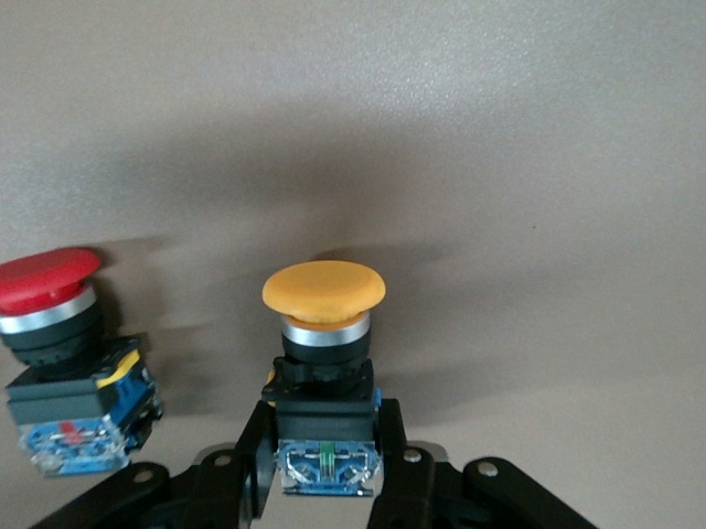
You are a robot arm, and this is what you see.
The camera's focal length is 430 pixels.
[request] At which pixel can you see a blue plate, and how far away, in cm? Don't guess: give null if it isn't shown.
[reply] null
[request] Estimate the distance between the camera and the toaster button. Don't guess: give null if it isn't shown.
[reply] null
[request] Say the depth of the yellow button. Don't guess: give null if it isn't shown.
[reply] The camera is 13.0cm from the yellow button.
